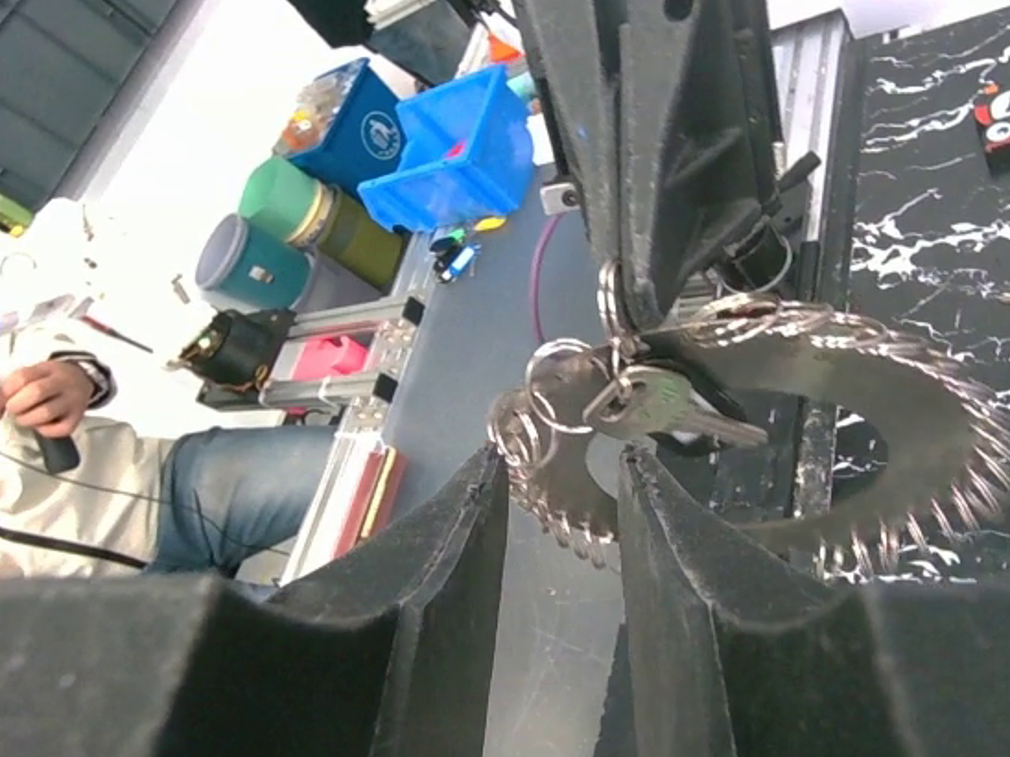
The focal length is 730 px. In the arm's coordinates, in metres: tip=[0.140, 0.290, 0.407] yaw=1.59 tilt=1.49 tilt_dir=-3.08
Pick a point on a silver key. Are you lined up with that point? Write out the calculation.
Silver key: pixel (649, 398)
Going straight down, the gripper lands at: (935, 717)
Error right in the image ≈ 0.014 m (measured parallel to the ground, though from here the point appears left of the landing spot)
Error up in the image ≈ 0.016 m
Image right, in the arm's axes = (cos(yaw), sin(yaw)) = (cos(1.59), sin(1.59)) = (-0.019, 1.000)
Image up, in the arm's axes = (-sin(yaw), cos(yaw)) = (-1.000, -0.019)
Move = error right · image right + error up · image up = 0.014 · (-0.019, 1.000) + 0.016 · (-1.000, -0.019) = (-0.016, 0.014) m
Target = tip + move = (0.140, 0.290) + (-0.016, 0.014) = (0.124, 0.304) m
Distance to move = √((-0.016)² + 0.014²) = 0.021 m
Lined up (within 0.02 m)? 0.021 ≥ 0.02, so no
